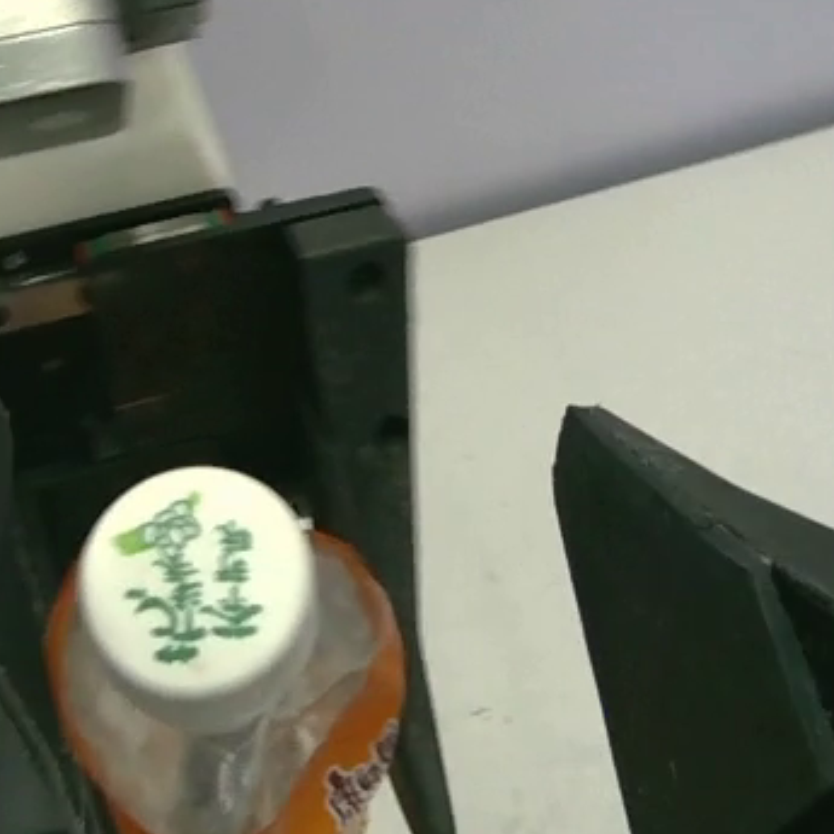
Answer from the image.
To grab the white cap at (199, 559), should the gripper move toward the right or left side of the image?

Left

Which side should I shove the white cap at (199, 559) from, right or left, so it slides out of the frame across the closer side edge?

Right

